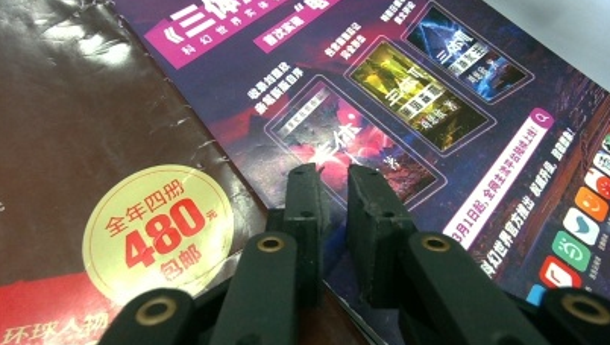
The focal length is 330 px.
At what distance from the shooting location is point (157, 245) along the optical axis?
0.099 metres

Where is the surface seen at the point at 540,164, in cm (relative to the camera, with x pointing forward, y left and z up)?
(14.5, -10.5, 0.3)

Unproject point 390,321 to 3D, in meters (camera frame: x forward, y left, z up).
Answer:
(0.084, -0.022, -0.038)

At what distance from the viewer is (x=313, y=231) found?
74 millimetres

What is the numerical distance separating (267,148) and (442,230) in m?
0.071

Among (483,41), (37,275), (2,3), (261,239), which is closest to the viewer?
(261,239)

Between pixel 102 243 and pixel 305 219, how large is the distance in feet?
0.216

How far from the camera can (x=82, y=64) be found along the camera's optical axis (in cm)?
12.5

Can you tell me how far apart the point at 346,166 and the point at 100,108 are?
0.092m

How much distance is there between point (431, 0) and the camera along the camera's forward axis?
18.9 cm

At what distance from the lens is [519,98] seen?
0.535 ft

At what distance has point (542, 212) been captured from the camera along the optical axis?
0.133 meters

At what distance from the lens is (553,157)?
14.8 cm

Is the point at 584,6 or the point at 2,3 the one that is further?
the point at 584,6

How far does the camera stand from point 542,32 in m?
0.203

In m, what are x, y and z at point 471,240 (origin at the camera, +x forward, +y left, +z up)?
(0.122, -0.062, -0.025)

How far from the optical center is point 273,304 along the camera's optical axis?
52 mm

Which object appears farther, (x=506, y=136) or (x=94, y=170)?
(x=506, y=136)

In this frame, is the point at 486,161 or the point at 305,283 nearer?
the point at 305,283

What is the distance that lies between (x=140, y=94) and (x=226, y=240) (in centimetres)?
6.6

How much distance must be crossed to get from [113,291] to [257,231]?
0.142 feet

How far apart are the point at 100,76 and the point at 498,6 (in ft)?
0.749

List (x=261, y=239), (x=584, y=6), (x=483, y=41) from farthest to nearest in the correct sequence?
(x=584, y=6), (x=483, y=41), (x=261, y=239)
